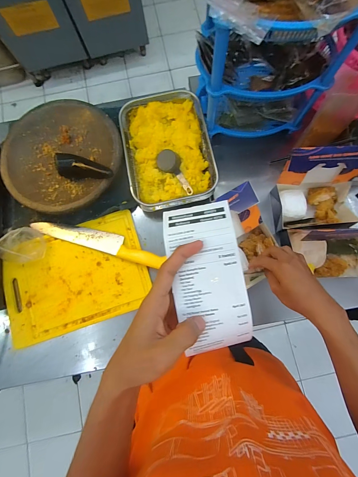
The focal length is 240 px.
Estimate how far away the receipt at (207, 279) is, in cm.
26.6
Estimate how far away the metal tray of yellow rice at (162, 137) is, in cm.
62.7
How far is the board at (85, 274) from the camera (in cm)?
60.0
